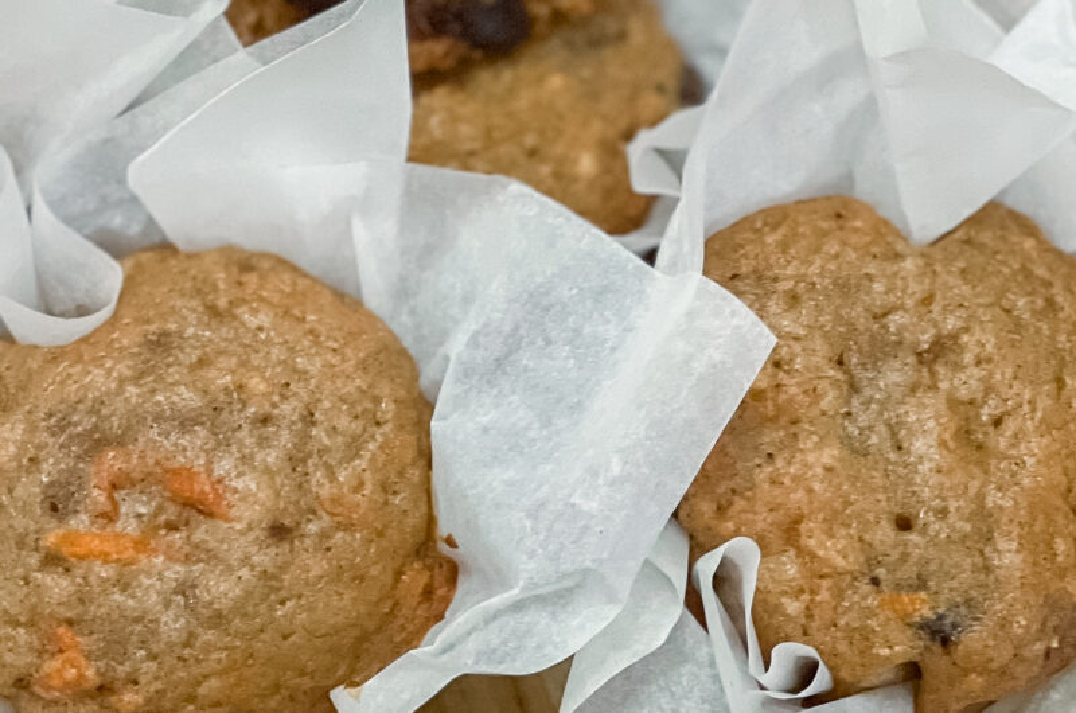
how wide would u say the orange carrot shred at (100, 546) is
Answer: I'd estimate 0.4 cm.
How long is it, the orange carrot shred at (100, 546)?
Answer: It's 1.6 cm long.
